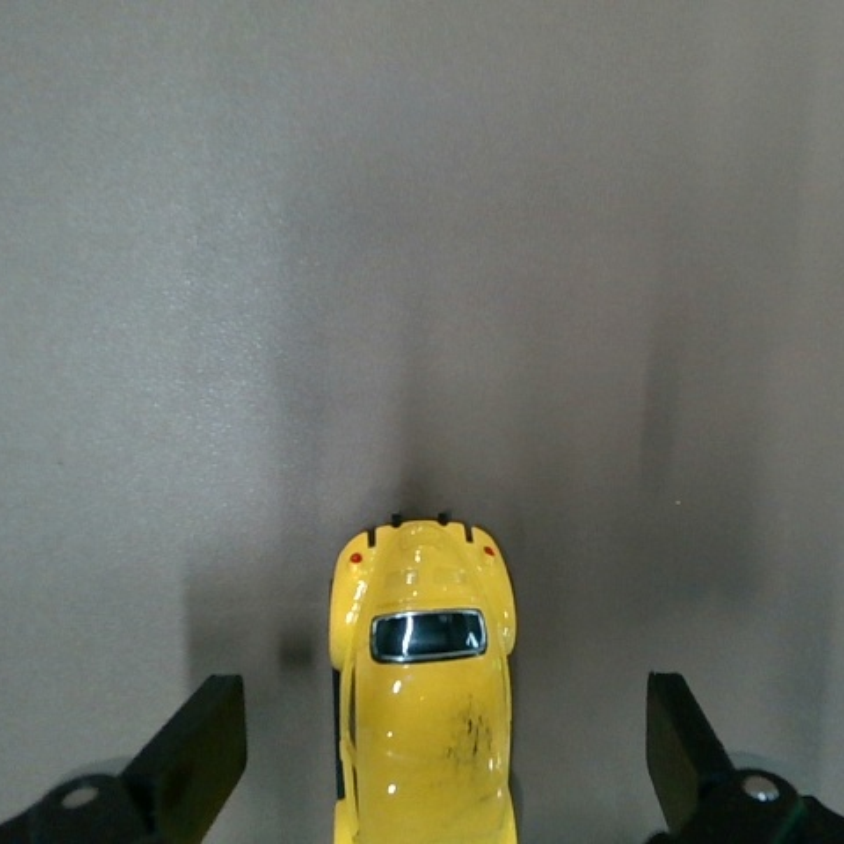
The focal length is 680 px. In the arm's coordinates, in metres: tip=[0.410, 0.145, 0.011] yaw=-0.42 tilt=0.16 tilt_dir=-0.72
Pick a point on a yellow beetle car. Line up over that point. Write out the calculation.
Yellow beetle car: at (424, 702)
Going straight down, the gripper lands at: (448, 687)
Offset right in the image ~ -0.007 m
Offset up in the image ~ 0.005 m (measured parallel to the ground, though from here the point appears below the landing spot)
Image right, in the arm's axes = (cos(yaw), sin(yaw)) = (cos(-0.42), sin(-0.42)) = (0.913, -0.408)
Image up, in the arm's axes = (-sin(yaw), cos(yaw)) = (0.408, 0.913)
Move = offset right * image right + offset up * image up = -0.007 * (0.913, -0.408) + 0.005 * (0.408, 0.913) = (-0.004, 0.007) m
New position = tip + move = (0.410, 0.145) + (-0.004, 0.007) = (0.406, 0.152) m
Length of the move = sqrt((-0.004)**2 + 0.007**2) = 0.008 m
Lined up before the move (within 0.02 m)? 0.008 < 0.02, so yes
